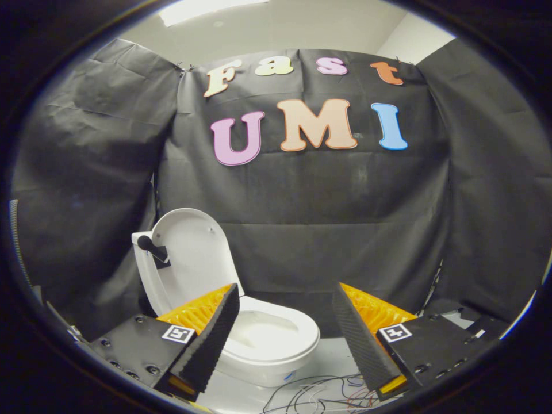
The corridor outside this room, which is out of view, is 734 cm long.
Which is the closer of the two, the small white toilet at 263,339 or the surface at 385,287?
small white toilet at 263,339
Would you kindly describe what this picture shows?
A fisheye view shows two gripper fingers in front of a white toilet with its lid raised, with colourful letters reading "Fast UMI" on a black backdrop behind it.
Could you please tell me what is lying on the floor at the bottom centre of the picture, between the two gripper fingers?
Tangled thin cables
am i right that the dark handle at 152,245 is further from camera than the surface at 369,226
No.
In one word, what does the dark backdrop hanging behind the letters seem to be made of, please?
Fabric
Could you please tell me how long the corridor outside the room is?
734 cm
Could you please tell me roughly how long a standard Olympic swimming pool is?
50 metres
